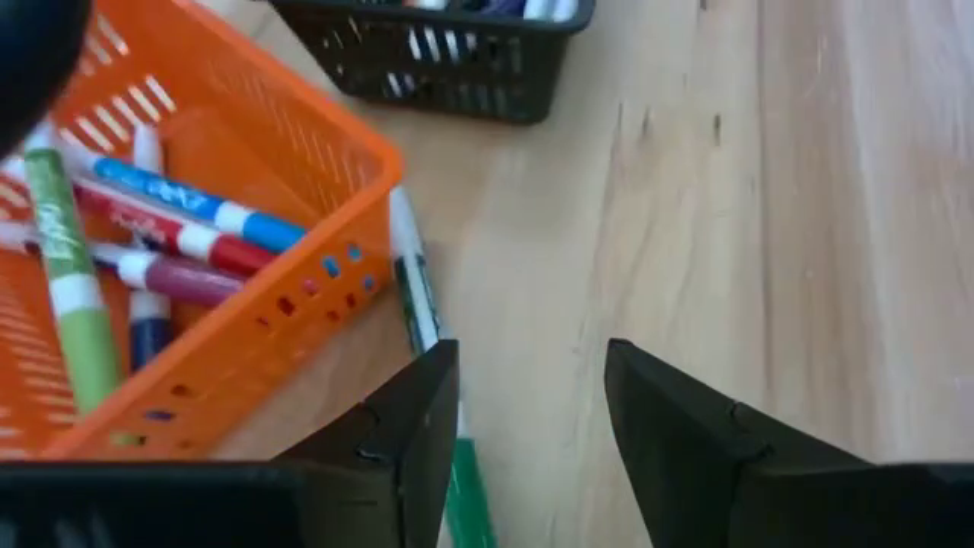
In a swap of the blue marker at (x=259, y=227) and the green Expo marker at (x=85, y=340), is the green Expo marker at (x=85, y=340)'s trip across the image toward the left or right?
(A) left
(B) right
B
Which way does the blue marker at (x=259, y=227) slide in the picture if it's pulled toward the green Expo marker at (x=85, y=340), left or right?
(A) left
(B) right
A
